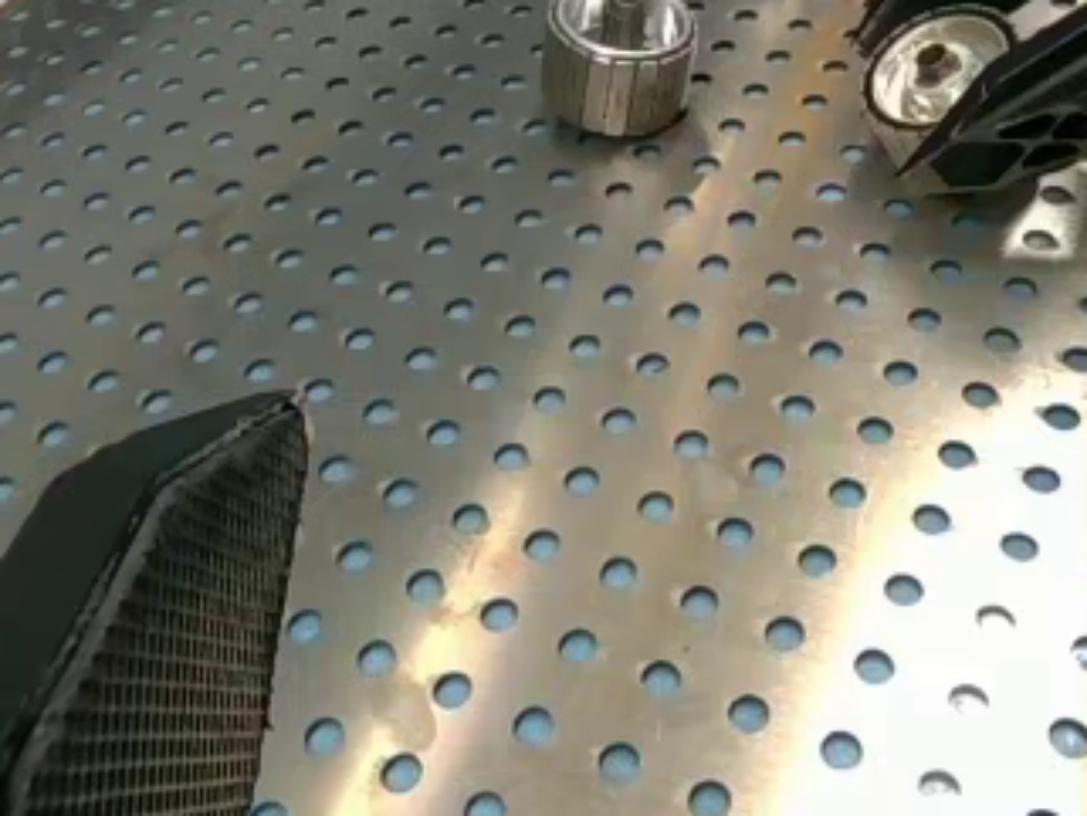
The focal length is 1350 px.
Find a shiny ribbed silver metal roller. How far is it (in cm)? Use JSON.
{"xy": [621, 42], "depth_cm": 34.7}
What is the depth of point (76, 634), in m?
0.068
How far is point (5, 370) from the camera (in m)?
0.293
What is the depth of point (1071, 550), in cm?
23.8
